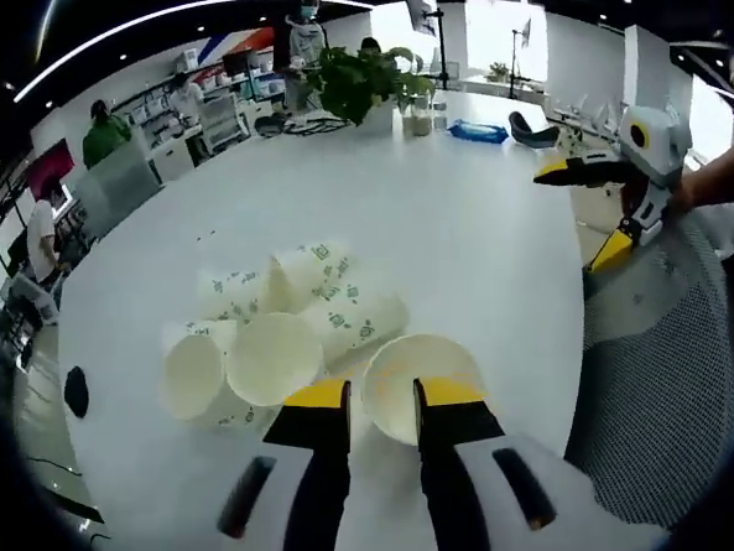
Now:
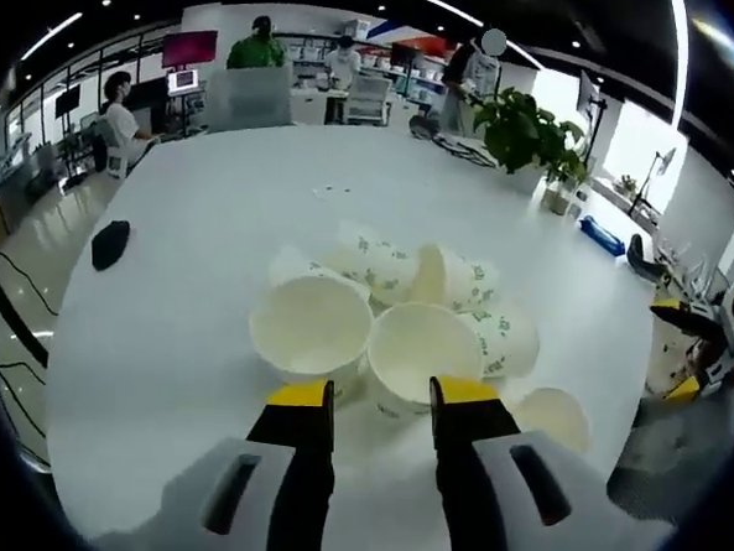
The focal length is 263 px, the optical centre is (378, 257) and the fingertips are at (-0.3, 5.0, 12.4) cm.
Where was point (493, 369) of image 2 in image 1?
[367, 334]
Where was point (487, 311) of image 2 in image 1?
[335, 286]
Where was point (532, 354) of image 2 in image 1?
[397, 304]
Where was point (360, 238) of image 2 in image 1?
[213, 281]
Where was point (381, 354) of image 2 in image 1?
[242, 378]
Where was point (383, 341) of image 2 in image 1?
[239, 367]
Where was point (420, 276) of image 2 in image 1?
[270, 286]
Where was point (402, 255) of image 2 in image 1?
[252, 275]
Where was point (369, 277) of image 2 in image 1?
[236, 309]
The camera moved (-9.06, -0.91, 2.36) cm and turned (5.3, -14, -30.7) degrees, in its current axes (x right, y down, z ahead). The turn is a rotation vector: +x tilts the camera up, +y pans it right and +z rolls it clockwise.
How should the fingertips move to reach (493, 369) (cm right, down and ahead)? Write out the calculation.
Same point in image 1: (367, 334)
Lens distortion: too large to triangulate
Estimated depth ≈ 18.9 cm
Right of the camera ≈ 9.6 cm
Down from the camera ≈ 9.4 cm
From the fingertips = (right, down, depth) - fingertips = (9.6, 9.4, 18.9) - (-0.3, 5.0, 12.4) = (9.9, 4.4, 6.5) cm
Is that point where the fingertips would close? no
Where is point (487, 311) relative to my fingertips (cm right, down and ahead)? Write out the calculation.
Same point in image 1: (335, 286)
Lens distortion: too large to triangulate
Estimated depth ≈ 21.1 cm
Right of the camera ≈ 9.4 cm
Down from the camera ≈ 4.7 cm
From the fingertips = (right, down, depth) - fingertips = (9.4, 4.7, 21.1) - (-0.3, 5.0, 12.4) = (9.7, -0.3, 8.7) cm
Is that point where the fingertips would close? no
